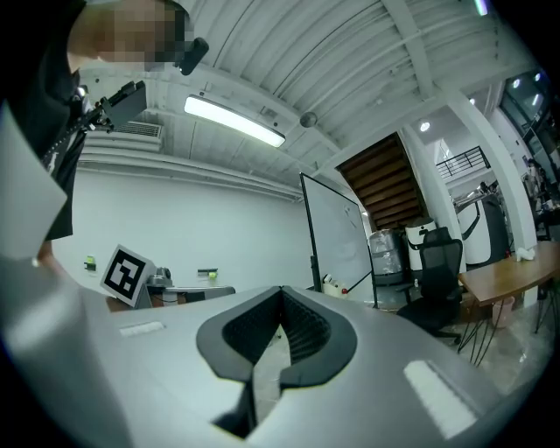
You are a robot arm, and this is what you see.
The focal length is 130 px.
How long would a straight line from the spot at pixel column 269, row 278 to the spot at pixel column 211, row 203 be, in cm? Around 173 centimeters
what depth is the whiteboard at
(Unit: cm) Around 100 centimeters
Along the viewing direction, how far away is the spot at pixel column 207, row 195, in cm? Around 219 centimeters
